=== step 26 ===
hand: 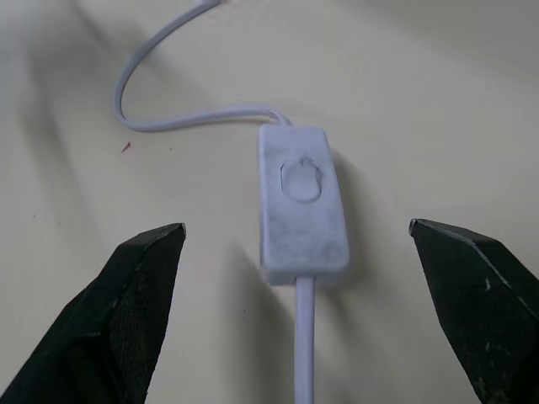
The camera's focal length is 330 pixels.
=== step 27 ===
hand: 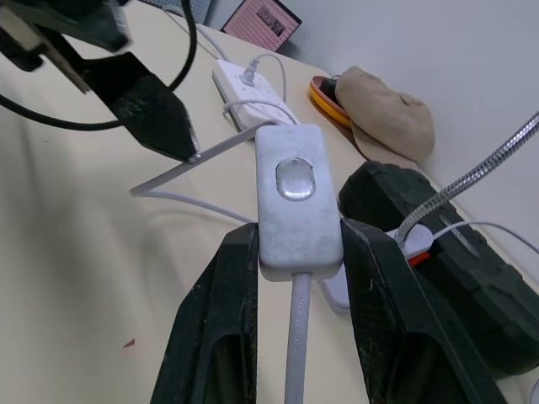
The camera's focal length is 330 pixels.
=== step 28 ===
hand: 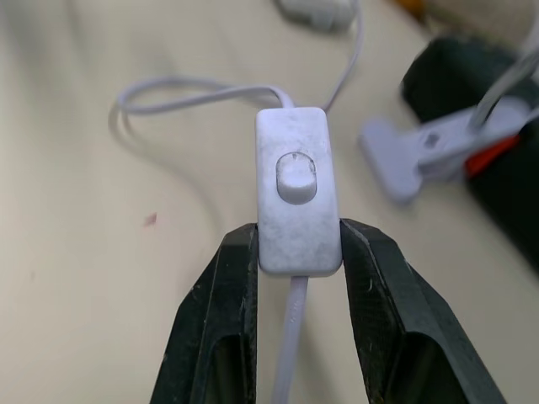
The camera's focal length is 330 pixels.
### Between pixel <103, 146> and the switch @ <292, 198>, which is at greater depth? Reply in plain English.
Farther: pixel <103, 146>

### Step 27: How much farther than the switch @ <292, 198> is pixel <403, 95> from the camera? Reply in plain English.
About 0.514 m.

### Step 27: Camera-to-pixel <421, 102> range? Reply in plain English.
0.645 m, roughly.

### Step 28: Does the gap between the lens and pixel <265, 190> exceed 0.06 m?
yes

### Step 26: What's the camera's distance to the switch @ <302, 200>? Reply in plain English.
Its depth is about 0.108 m.

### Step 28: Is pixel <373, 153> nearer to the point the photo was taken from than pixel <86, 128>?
no

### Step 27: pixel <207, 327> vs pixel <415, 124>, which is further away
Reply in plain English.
Farther: pixel <415, 124>

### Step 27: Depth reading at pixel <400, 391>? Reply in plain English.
That's 0.065 m.

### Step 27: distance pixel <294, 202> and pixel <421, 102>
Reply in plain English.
Approximately 0.652 m.

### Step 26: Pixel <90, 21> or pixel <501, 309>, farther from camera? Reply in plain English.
I'd go with pixel <90, 21>.

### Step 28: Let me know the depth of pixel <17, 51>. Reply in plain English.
Close to 0.198 m.

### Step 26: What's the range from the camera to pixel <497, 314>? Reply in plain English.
Estimated at 0.064 m.

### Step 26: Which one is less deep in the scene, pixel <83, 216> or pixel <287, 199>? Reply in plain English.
Pixel <287, 199> is nearer the lens.

